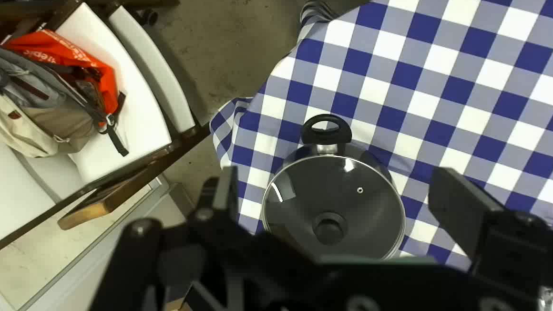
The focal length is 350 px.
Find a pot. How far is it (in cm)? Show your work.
Position in the image: (332, 211)
Edges: (283, 162), (403, 233)
Span in pixels = sqrt((403 - 283)^2 + (233 - 162)^2) = 139 px
Actual span: about 23.5 cm
Distance = focal length * actual span / span in pixels = 350 * 23.5 / 139 = 59.2 cm
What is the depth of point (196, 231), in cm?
11.0
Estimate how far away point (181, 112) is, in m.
1.11
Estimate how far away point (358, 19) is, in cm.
60.6
